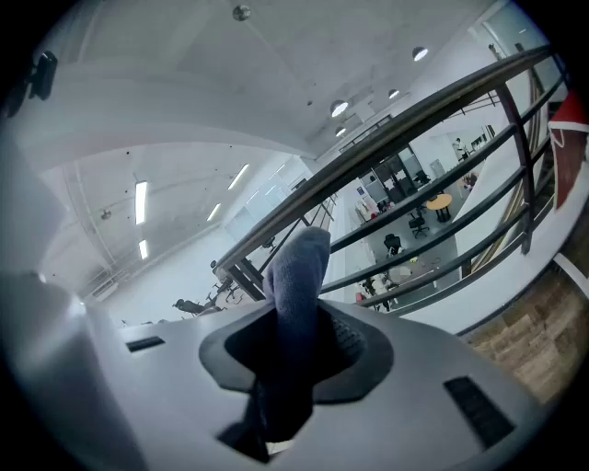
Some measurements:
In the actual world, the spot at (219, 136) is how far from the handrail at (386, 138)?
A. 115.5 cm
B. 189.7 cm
B

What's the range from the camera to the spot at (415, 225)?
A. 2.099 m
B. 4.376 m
B

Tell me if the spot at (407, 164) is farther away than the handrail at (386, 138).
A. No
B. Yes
B

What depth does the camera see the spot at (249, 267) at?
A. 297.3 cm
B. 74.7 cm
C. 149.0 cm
B

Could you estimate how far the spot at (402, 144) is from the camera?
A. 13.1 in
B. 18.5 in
A

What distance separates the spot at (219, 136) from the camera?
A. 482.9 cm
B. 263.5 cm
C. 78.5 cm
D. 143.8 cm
D

